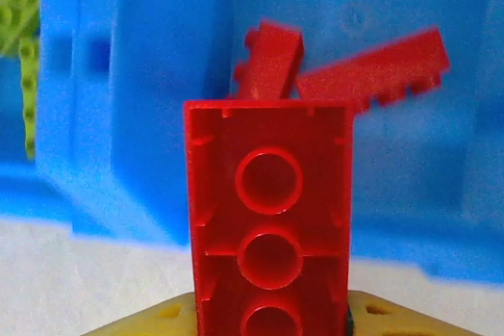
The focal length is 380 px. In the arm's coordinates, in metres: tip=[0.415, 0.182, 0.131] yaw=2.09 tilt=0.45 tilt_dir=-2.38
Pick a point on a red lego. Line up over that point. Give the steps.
Red lego: at (267, 248)
Where the gripper would land: (273, 314)
Gap right in the picture ≈ 0.001 m
Gap up in the picture ≈ 0.020 m
Picture right, in the arm's axes = (cos(yaw), sin(yaw)) = (cos(2.09), sin(2.09)) = (-0.496, 0.868)
Picture up, in the arm's axes = (-sin(yaw), cos(yaw)) = (-0.868, -0.496)
Move = gap right · picture right + gap up · picture up = 0.001 · (-0.496, 0.868) + 0.020 · (-0.868, -0.496) = (-0.018, -0.009) m
New position = tip + move = (0.415, 0.182) + (-0.018, -0.009) = (0.397, 0.173) m
Length of the move = √((-0.018)² + (-0.009)²) = 0.02012 m
Lined up already (within 0.02 m)? 0.02012 ≥ 0.02, so no
